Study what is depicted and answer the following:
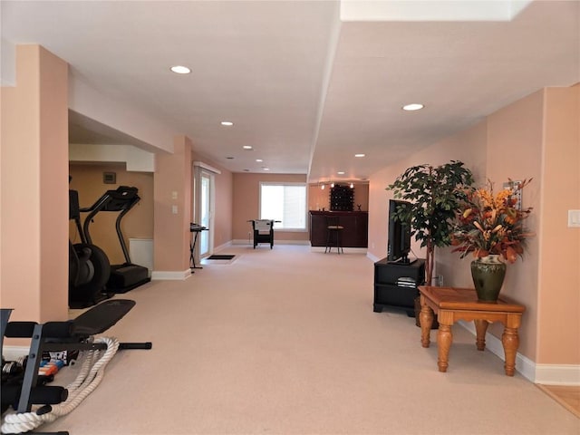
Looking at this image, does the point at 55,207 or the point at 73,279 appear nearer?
the point at 55,207

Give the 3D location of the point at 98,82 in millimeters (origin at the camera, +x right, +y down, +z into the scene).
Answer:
(-1699, -1201, 3127)

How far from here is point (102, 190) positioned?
5.73 metres

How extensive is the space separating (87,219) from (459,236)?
436 cm

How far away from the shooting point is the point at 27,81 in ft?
8.25

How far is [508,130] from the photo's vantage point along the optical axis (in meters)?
2.82

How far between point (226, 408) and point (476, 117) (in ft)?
10.2

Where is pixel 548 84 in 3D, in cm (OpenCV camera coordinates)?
(173, -89, 236)

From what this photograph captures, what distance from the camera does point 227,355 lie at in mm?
2781

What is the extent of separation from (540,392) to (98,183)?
6099 mm

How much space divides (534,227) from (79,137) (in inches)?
204

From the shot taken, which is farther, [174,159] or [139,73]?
[174,159]

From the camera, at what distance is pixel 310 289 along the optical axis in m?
5.12

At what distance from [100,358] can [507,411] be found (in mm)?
2681

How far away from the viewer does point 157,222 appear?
551cm

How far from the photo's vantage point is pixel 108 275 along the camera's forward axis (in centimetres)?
422

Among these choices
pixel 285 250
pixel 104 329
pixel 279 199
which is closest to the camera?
pixel 104 329

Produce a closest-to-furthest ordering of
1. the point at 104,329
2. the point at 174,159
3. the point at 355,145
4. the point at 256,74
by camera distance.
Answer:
the point at 104,329 → the point at 256,74 → the point at 355,145 → the point at 174,159

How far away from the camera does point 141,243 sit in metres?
5.69

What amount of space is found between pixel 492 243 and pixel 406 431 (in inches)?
56.7

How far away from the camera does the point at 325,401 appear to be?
7.01 ft

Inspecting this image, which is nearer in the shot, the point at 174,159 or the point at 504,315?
the point at 504,315

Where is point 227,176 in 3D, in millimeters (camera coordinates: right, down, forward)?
(-1823, -1211, 10359)
